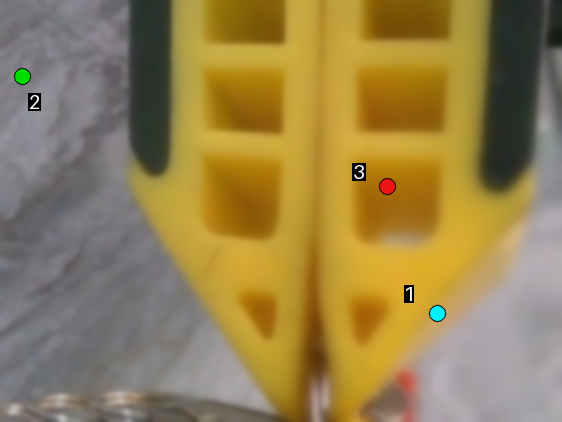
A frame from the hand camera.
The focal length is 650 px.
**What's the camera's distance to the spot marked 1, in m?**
About 0.078 metres from the camera.

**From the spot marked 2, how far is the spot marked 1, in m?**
They're about 0.526 metres apart.

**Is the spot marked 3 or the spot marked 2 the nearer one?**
Going with the spot marked 3.

